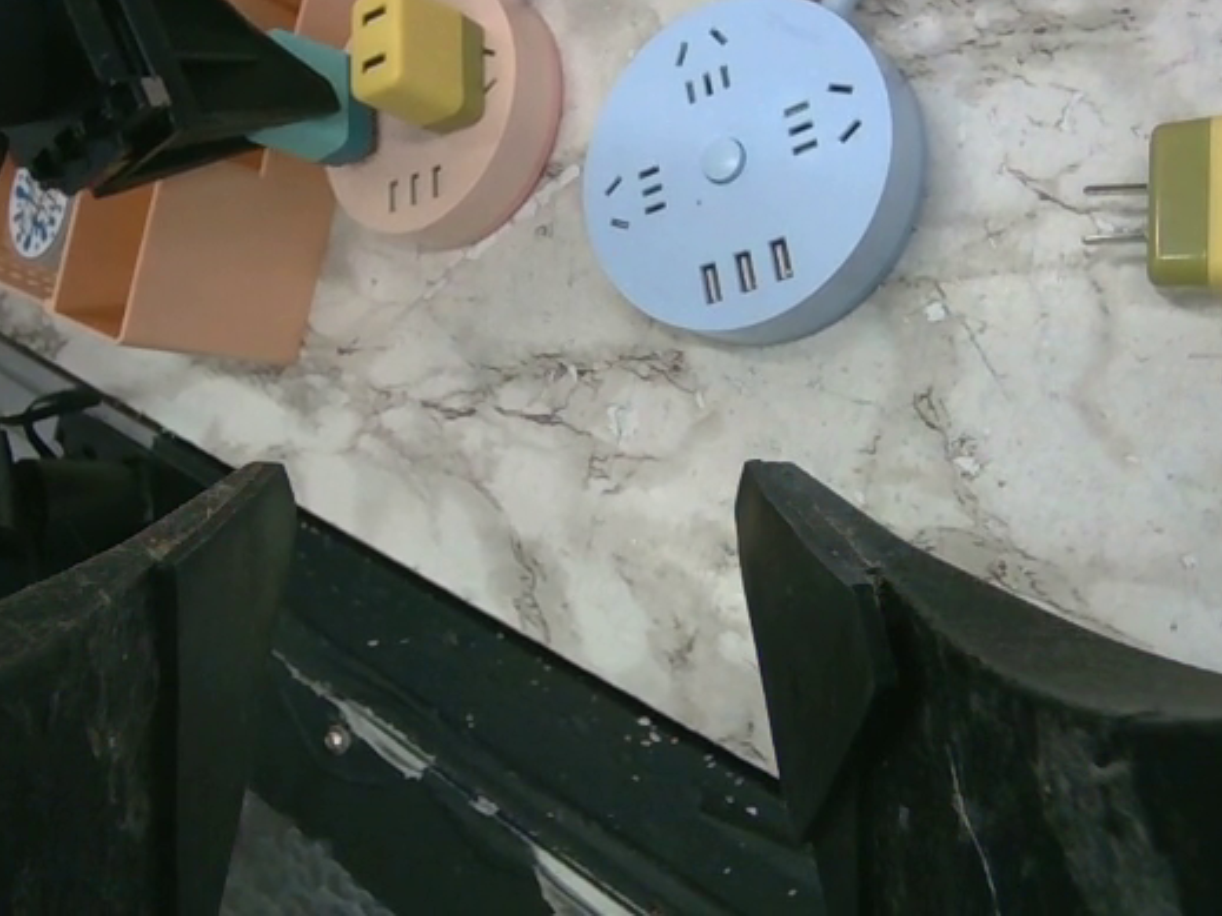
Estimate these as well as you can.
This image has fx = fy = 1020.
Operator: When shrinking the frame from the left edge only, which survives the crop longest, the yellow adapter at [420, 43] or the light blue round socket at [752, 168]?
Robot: The light blue round socket.
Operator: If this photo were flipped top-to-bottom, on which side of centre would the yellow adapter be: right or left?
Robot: Left.
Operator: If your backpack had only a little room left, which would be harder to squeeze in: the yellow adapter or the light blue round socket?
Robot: The light blue round socket.
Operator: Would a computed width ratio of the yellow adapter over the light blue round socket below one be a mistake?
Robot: No.
